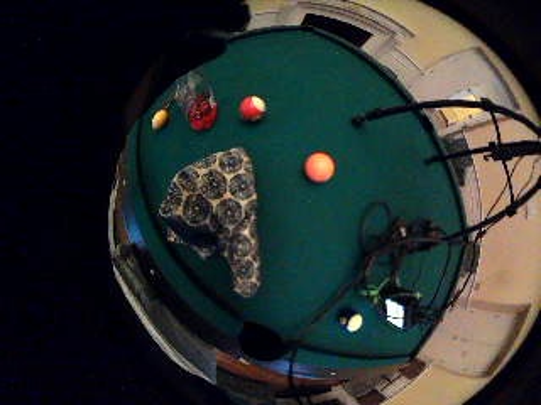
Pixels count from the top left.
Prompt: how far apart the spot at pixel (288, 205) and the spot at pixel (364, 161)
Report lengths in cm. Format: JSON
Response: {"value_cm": 24.3}

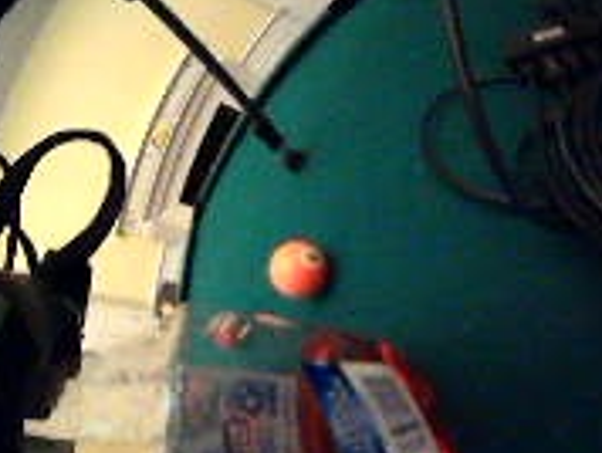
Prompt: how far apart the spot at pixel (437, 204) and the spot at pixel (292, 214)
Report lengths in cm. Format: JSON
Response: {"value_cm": 22.9}

